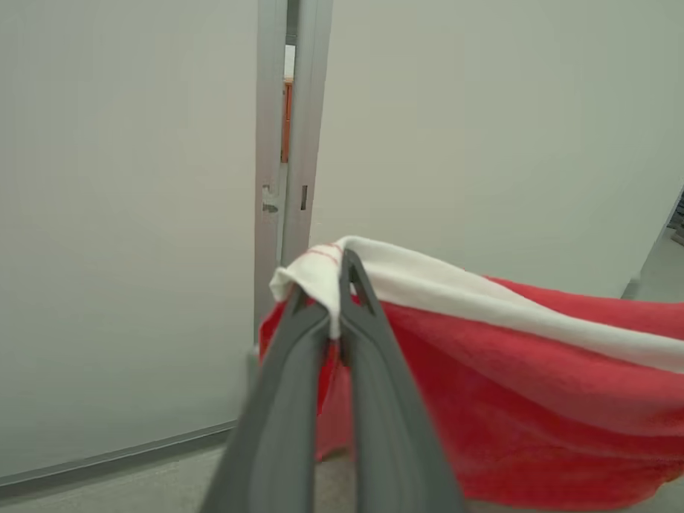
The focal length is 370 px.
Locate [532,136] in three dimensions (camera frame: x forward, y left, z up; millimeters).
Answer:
(609, -318, 201)

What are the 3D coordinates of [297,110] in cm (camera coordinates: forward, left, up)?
(43.5, 5.5, 18.0)

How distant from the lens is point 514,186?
64.5cm

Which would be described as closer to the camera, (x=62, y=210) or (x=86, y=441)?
(x=62, y=210)

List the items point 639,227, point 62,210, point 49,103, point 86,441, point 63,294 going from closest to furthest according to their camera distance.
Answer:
point 49,103 → point 62,210 → point 63,294 → point 86,441 → point 639,227

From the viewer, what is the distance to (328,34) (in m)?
0.408

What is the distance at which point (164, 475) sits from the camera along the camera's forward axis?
27.3 cm

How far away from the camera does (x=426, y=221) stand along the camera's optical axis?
59.8 cm

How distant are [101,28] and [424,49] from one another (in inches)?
14.63

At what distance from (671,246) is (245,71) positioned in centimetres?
276.5

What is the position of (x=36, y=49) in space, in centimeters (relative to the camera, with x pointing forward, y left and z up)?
(30.4, 28.6, 19.4)

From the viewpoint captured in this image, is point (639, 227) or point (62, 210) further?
point (639, 227)

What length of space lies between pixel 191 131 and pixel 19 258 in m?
0.241

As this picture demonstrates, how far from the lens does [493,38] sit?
0.498 metres

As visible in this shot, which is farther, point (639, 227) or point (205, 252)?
point (639, 227)

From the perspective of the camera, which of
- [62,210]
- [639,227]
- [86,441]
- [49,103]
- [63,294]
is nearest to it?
[49,103]

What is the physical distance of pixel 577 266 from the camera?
2.777 ft

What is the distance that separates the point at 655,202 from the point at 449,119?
67.9 cm

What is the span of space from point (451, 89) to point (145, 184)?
424 millimetres

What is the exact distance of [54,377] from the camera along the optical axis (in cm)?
45.8

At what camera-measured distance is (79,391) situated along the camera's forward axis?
48.2cm

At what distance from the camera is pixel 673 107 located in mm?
736

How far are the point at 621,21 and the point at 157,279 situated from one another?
82.0 cm
